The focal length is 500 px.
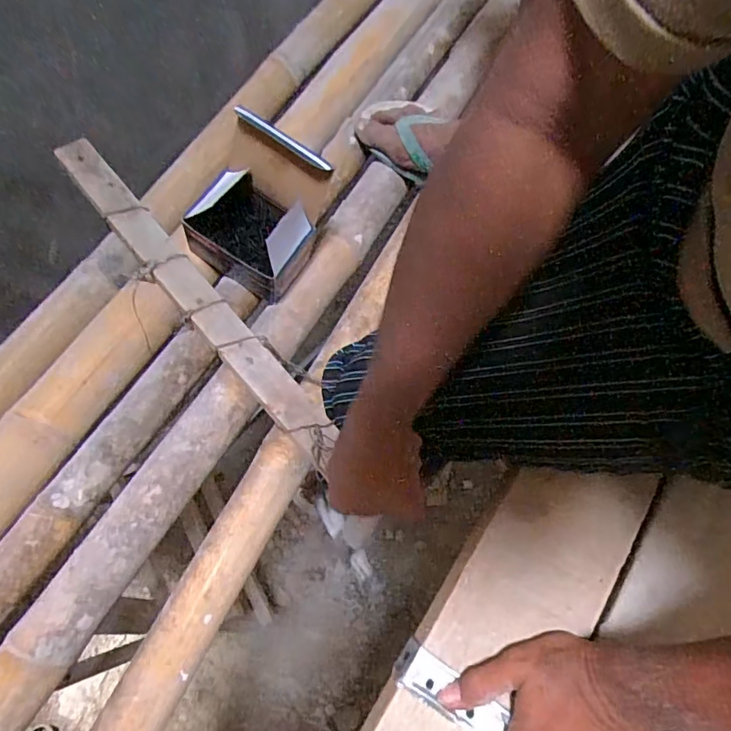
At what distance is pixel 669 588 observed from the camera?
17.23 inches

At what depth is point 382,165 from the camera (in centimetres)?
65.5

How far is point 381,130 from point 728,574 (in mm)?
592

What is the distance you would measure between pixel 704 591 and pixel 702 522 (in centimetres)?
5.8

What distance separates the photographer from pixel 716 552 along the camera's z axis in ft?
1.469

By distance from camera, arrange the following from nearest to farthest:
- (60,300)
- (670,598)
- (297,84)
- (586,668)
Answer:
(586,668) < (670,598) < (60,300) < (297,84)

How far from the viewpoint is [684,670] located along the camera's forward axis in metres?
0.313

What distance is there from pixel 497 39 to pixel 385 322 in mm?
655

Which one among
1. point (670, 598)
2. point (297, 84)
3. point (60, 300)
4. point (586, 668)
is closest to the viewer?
point (586, 668)

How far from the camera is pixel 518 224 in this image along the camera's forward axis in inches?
11.70

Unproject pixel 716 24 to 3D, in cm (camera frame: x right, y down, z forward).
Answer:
(12.9, -12.5, 18.5)

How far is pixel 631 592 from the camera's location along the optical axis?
17.27 inches

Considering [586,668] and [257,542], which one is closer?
[586,668]

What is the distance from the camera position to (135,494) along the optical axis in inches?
19.53

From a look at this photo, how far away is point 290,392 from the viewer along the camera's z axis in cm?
51.7

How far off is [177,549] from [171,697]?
2.220ft

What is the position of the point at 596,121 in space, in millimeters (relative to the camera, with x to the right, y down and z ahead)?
(114, -120, 249)

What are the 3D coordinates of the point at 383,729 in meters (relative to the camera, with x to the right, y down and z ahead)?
(0.015, 0.294, 0.406)

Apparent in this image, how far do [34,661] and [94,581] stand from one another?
0.073m

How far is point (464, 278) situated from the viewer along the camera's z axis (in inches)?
12.67

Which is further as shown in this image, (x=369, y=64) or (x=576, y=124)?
(x=369, y=64)

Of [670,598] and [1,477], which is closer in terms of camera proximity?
[670,598]

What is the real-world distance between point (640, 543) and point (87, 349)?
574 mm
